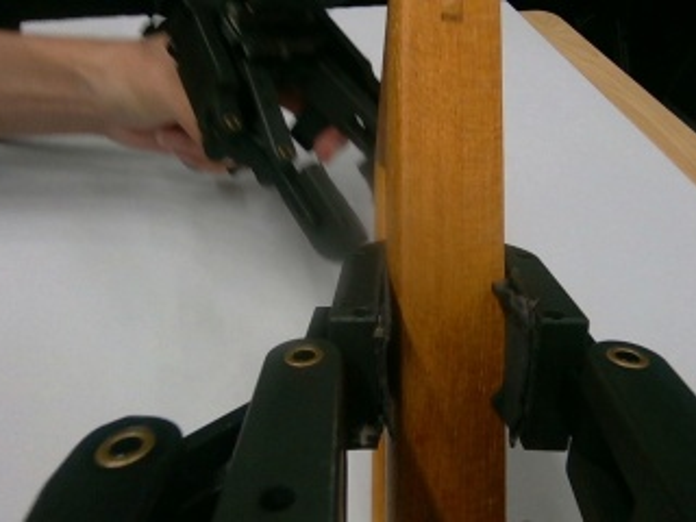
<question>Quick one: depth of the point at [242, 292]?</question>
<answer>0.276 metres</answer>
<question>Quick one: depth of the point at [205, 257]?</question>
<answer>0.292 metres</answer>
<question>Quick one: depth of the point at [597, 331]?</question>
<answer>0.261 metres</answer>
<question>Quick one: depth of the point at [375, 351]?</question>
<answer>0.075 metres</answer>
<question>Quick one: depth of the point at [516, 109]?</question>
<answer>0.403 metres</answer>
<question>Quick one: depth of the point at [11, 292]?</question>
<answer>0.274 metres</answer>
